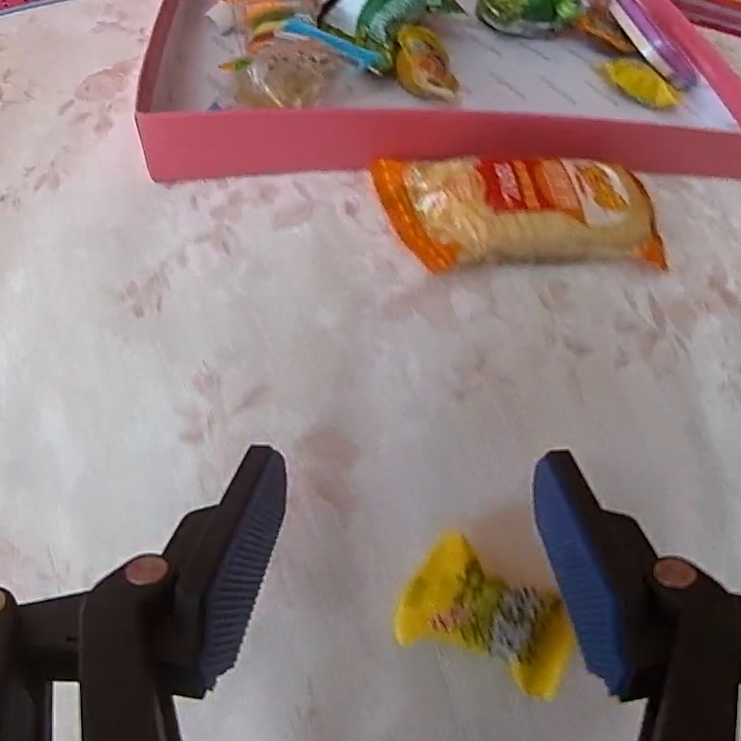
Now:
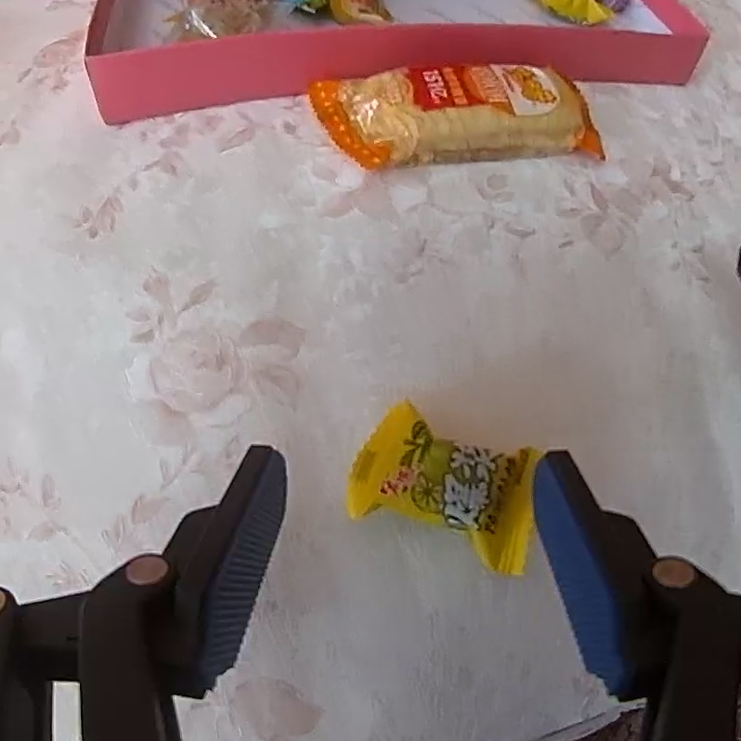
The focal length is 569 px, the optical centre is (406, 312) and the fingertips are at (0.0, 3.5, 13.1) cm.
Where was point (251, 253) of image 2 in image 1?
[306, 354]
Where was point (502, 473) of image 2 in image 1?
[547, 611]
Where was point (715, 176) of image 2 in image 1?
out of view
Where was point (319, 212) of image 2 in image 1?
[378, 313]
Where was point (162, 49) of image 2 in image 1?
[221, 112]
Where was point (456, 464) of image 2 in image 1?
[505, 603]
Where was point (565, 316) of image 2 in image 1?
[614, 441]
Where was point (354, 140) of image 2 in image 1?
[418, 235]
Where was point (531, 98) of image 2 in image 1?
[602, 205]
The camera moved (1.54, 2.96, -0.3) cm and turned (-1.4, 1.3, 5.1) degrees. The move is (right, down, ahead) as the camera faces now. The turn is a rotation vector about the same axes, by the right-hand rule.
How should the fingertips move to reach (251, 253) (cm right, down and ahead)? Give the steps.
Same point in image 1: (306, 354)
Lens distortion: small
With the camera's turn undone = (306, 354) rotated by (1.4, -1.3, -5.1) degrees = (296, 350)
Shift in y = 350 - 253 = 97 px
Pixels from centre = 350 - 312 = 38 px
Depth = (focal length * move down - pixels from centre * move ahead) / shift = (569 * 2.96 - 38 * (-0.3)) / 97 = (1684.24 - (-11.4)) / 97 = 1695.64 / 97 = 17.5 cm
Right of the camera ~ -4.9 cm
Down from the camera ~ -1.9 cm
Offset = (right, down, depth) - fingertips = (-4.9, -1.9, 17.5) - (0.0, 3.5, 13.1) = (-4.9, -5.4, 4.4) cm
Between the fingers? no
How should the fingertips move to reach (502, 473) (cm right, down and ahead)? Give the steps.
Same point in image 1: (547, 611)
Lens distortion: too large to triangulate
Estimated depth ~ 12.8 cm
Right of the camera ~ 2.3 cm
Down from the camera ~ 3.8 cm
Offset = (right, down, depth) - fingertips = (2.3, 3.8, 12.8) - (0.0, 3.5, 13.1) = (2.3, 0.3, -0.3) cm
Between the fingers? maybe
